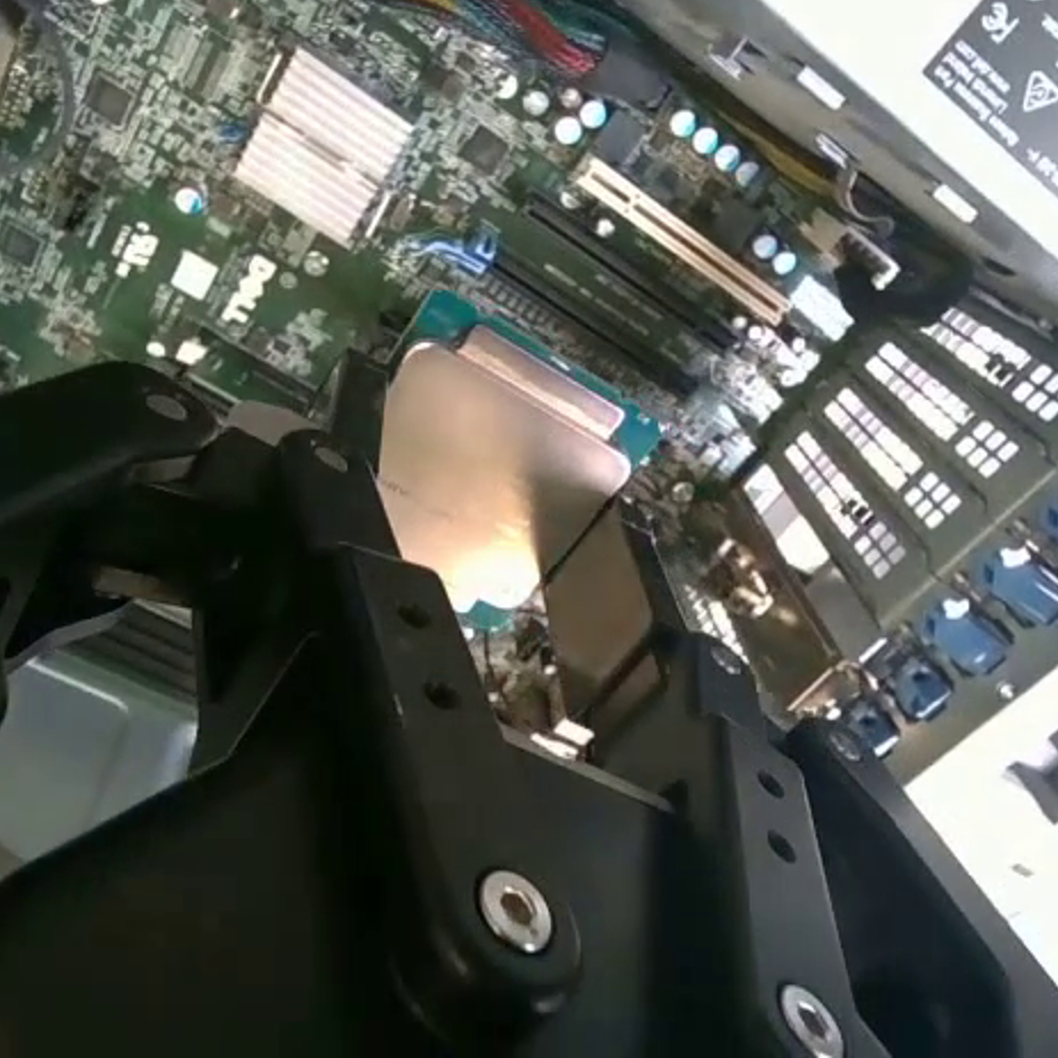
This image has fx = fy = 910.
Q1. Jaw opening for the silver heatsink located at (323, 154) in cm?
A1. 4.1 cm

